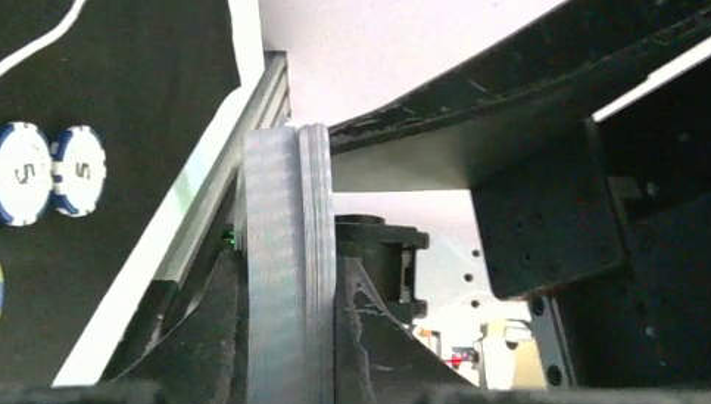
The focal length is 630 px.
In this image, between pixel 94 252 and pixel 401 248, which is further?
pixel 401 248

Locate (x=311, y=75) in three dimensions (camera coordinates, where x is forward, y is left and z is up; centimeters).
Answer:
(72.2, 5.2, 14.5)

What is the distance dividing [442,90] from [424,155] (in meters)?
0.02

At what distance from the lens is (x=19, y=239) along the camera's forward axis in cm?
23.9

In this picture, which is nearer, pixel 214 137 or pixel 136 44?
pixel 136 44

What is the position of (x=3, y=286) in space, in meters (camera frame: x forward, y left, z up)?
(0.230, 0.133, -0.032)

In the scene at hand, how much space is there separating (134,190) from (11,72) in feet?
0.40

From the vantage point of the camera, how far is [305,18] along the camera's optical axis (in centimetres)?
68.0

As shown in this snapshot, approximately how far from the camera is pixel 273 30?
2.273ft

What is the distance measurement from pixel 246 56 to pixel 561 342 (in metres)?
0.43

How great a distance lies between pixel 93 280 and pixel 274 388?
0.723 feet

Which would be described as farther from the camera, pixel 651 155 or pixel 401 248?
pixel 401 248

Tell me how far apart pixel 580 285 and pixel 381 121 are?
7.6 centimetres

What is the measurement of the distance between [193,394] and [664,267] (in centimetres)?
11.7

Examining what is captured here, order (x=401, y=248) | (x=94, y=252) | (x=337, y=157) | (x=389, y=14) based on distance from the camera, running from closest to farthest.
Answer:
1. (x=337, y=157)
2. (x=94, y=252)
3. (x=401, y=248)
4. (x=389, y=14)

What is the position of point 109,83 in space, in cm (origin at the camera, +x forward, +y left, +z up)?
(30.6, 12.3, 5.9)

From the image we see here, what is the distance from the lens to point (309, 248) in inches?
4.76

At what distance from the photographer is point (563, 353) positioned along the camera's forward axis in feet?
0.59

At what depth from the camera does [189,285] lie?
1.387ft

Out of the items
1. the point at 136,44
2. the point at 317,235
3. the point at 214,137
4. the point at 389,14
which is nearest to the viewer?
the point at 317,235

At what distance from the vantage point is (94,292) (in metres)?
0.30

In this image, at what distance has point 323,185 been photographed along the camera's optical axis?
126mm

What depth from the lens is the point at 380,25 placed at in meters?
0.68
